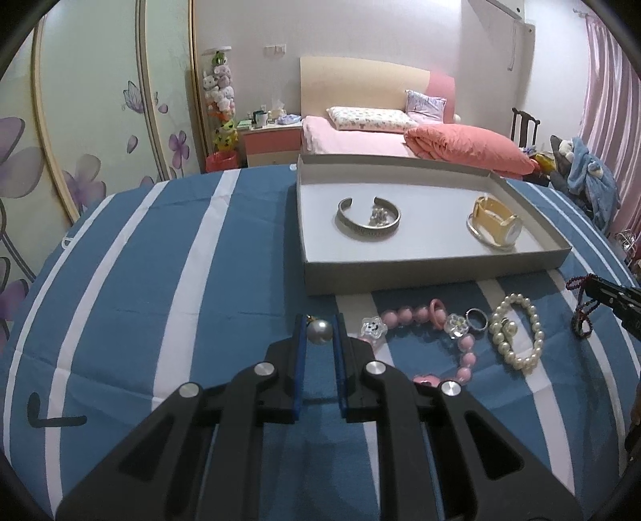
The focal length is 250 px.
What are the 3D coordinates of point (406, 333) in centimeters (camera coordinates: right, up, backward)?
(6.0, -5.0, -16.0)

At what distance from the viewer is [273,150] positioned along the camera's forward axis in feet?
5.732

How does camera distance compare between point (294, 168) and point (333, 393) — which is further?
point (294, 168)

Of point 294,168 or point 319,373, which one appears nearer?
point 319,373

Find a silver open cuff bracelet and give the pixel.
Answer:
(369, 219)

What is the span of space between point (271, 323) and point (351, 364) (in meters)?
0.095

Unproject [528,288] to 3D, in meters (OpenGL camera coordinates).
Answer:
(0.214, -0.028, -0.185)

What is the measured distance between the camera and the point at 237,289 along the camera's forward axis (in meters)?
0.187

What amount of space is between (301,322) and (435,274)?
0.117 meters

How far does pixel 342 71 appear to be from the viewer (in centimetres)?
159.3

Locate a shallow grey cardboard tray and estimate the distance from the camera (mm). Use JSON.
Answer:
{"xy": [433, 277], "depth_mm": 179}

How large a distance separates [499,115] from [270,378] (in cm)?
328.5

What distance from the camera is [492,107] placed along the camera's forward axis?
6.052ft

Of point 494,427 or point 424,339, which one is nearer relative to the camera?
point 494,427

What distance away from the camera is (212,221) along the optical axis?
0.255 m

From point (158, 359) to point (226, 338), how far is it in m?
0.056

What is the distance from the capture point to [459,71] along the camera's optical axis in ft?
5.260

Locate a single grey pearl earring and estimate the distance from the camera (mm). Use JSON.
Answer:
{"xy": [319, 332], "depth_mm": 117}

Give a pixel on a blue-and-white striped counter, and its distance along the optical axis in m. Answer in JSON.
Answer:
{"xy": [160, 281], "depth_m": 0.189}

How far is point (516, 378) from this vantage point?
12.4 centimetres

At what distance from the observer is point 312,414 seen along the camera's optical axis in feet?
0.396
